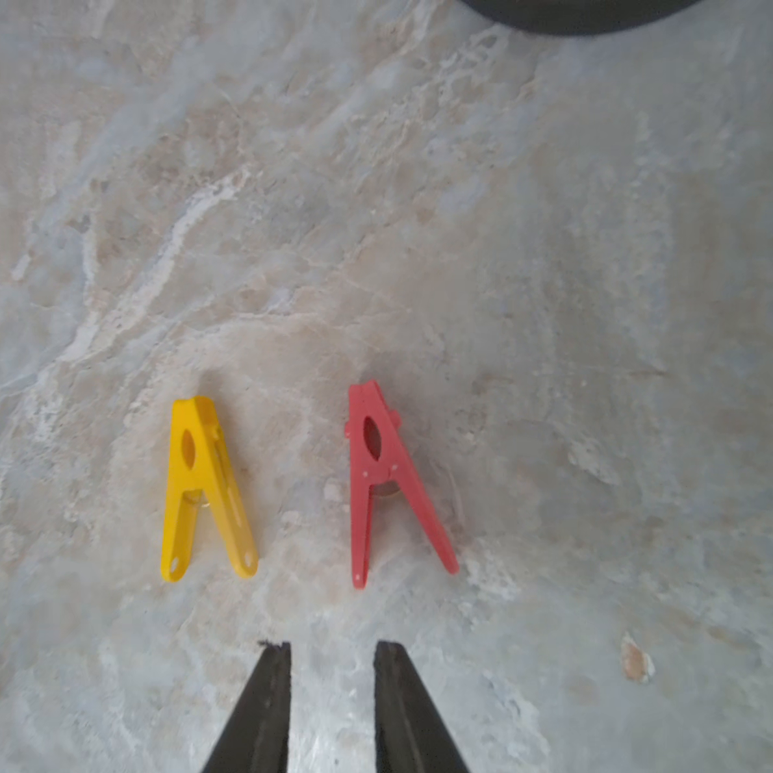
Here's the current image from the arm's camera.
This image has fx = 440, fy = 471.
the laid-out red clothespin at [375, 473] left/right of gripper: right
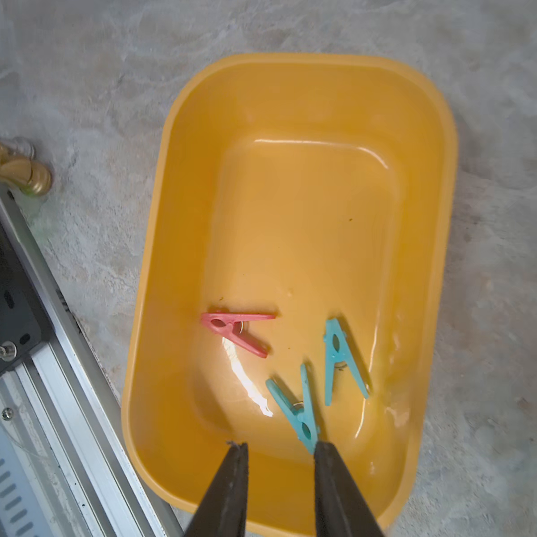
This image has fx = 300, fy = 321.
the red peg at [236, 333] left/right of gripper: left
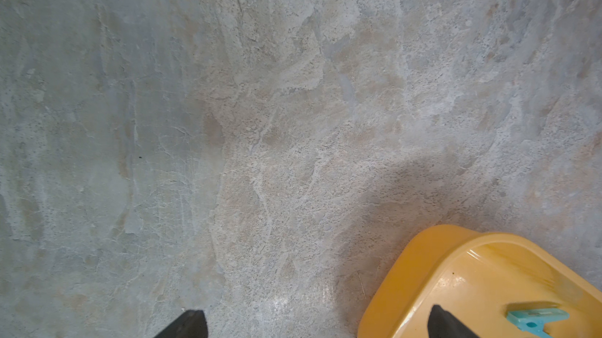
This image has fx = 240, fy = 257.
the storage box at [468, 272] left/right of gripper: right
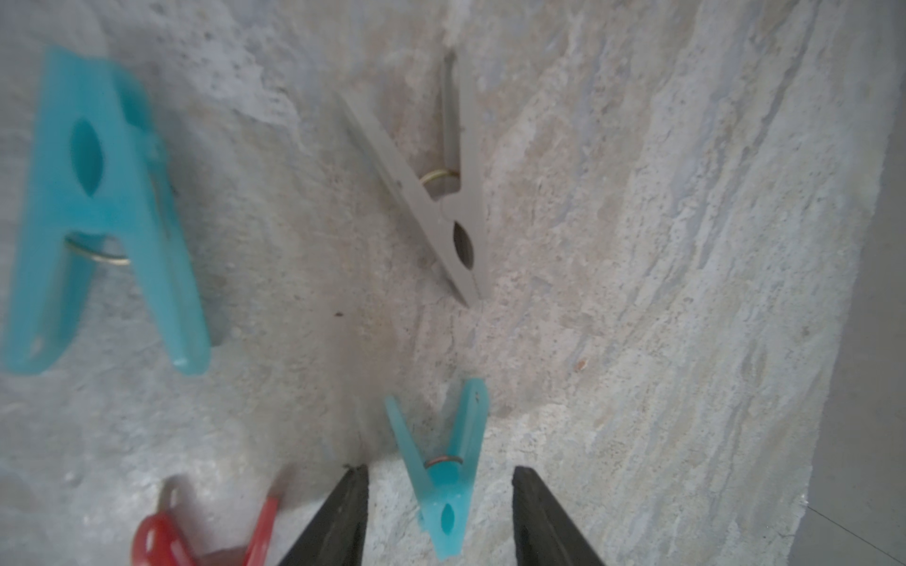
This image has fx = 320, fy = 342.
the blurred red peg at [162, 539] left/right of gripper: left
